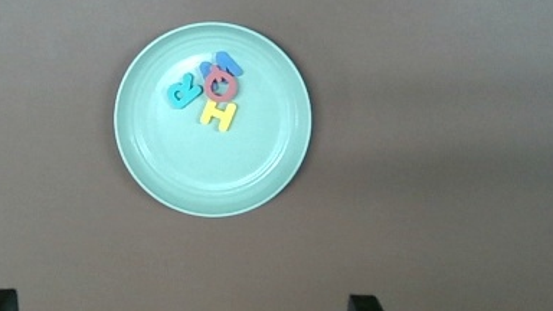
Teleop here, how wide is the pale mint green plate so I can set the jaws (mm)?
200 mm
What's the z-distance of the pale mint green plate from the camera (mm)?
594 mm
